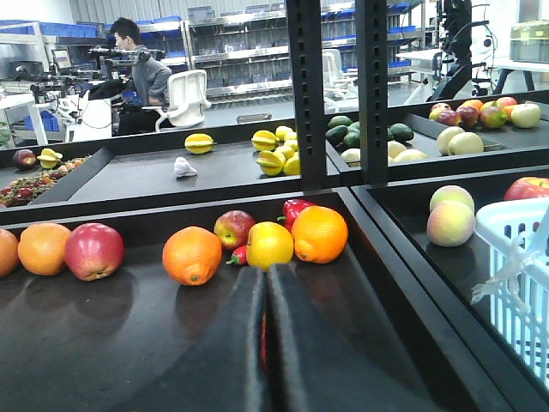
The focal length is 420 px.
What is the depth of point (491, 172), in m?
0.840
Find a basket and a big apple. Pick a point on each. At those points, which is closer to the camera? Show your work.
Basket: at (502, 221), depth ≈ 48.9 cm
Big apple: at (94, 248), depth ≈ 70.4 cm
Comparison: 48.9 < 70.4
Closer: basket
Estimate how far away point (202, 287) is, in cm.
67.7
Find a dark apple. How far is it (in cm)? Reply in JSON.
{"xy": [233, 225], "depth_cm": 74.8}
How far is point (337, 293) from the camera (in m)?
0.622
